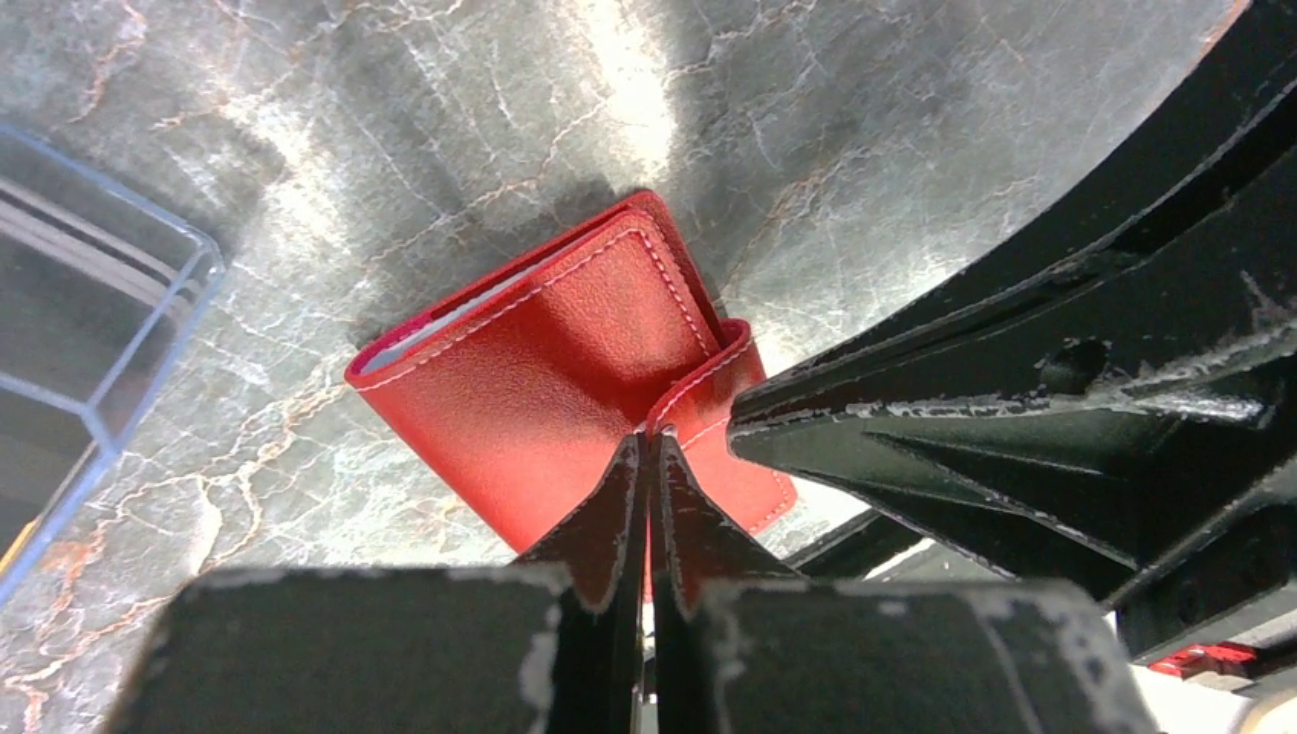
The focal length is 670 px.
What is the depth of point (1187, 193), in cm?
8.4
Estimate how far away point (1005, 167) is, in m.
0.175
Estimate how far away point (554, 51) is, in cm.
13.0
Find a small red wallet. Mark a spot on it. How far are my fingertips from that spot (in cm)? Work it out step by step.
Where the fingertips would meet: at (650, 451), depth ≈ 14.9 cm
Small red wallet: at (551, 390), depth ≈ 14.3 cm
Ahead = object depth − fingertip depth = 14.3 − 14.9 = -0.6 cm
Right of the fingertips ≈ -2.1 cm
Down from the fingertips ≈ -1.4 cm
Total distance = √(ahead² + right² + down²) = √((-0.6)² + (-2.1)² + (-1.4)²) = 2.6 cm
